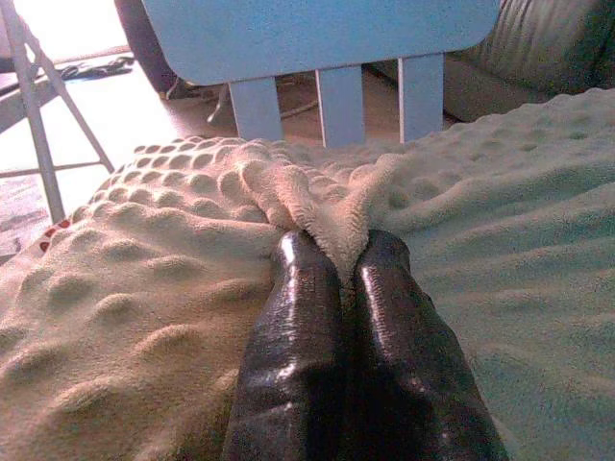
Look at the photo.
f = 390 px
- If you stretched a string from the spot at x=220, y=231 straight to the spot at x=232, y=333, how long would it be? No need to be exact.
- around 38 millimeters
- how far is it the spot at x=353, y=95 to the spot at x=86, y=230
No need to be exact.
- around 322 millimeters
- Is the spot at x=568, y=367 out past 100 millimeters from the camera? Return a boolean.
- false
